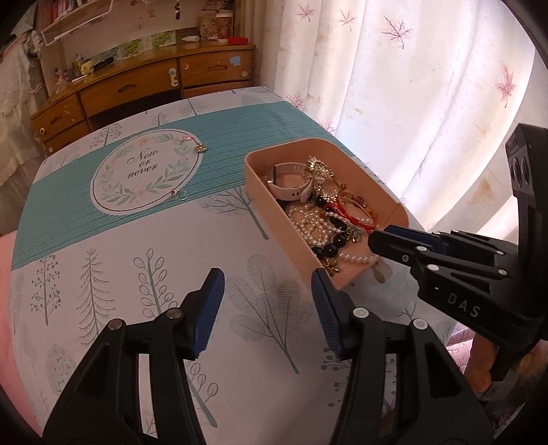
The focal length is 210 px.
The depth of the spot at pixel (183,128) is 35 centimetres.
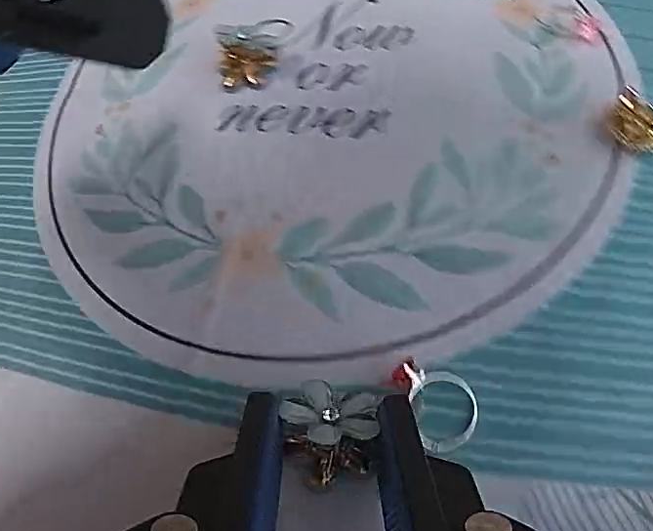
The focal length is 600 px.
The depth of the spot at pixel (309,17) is 19 centimetres.
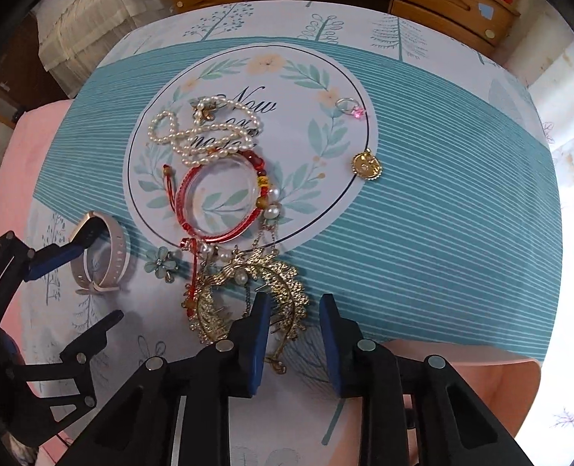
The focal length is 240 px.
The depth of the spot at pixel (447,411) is 4 centimetres.
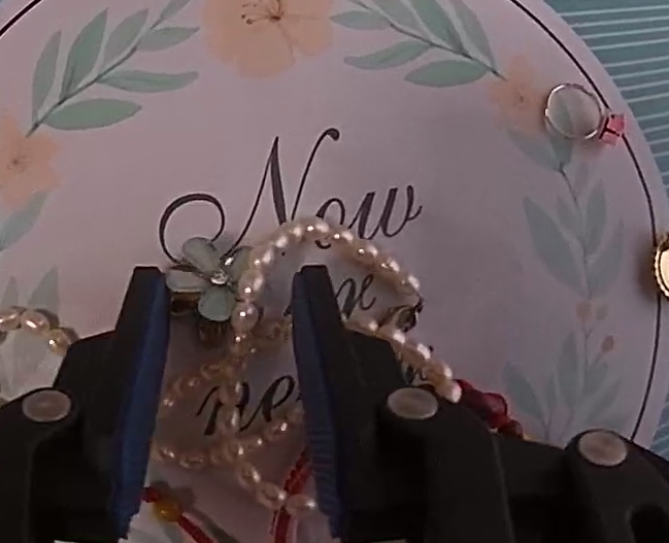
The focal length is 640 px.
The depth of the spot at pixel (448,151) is 15 centimetres.
